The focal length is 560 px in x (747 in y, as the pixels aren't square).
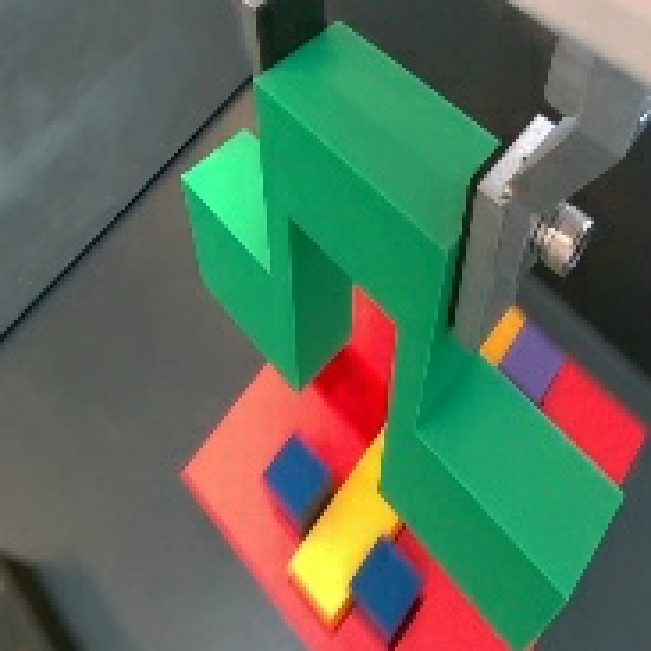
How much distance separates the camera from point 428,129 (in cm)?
13.4

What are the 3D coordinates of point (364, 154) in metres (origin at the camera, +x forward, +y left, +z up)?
(0.130, -0.009, 0.030)

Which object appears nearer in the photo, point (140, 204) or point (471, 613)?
point (471, 613)

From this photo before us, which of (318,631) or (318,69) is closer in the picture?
(318,69)

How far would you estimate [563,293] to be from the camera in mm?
461

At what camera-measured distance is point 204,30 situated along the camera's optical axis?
560 millimetres

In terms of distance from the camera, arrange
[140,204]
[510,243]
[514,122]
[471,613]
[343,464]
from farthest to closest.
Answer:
1. [140,204]
2. [514,122]
3. [343,464]
4. [471,613]
5. [510,243]

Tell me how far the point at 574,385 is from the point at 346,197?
307mm

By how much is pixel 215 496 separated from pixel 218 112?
0.321 meters

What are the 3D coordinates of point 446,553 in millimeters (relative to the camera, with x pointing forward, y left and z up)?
(175, -39, -55)

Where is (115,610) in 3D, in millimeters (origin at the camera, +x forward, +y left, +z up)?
(417, 156, -160)

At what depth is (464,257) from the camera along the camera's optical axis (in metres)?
0.124

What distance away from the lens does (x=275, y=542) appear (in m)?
0.370

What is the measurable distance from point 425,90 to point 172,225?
0.427m

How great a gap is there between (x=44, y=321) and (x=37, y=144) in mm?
119

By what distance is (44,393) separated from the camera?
486mm

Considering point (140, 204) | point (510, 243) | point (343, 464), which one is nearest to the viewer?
point (510, 243)

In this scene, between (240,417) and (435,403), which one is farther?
(240,417)

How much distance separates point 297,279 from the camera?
18.0 centimetres

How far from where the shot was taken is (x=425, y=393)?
0.149 metres

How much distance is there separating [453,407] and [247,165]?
10.6 centimetres

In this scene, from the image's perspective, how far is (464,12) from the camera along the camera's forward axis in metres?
0.412

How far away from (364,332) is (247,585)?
166 millimetres
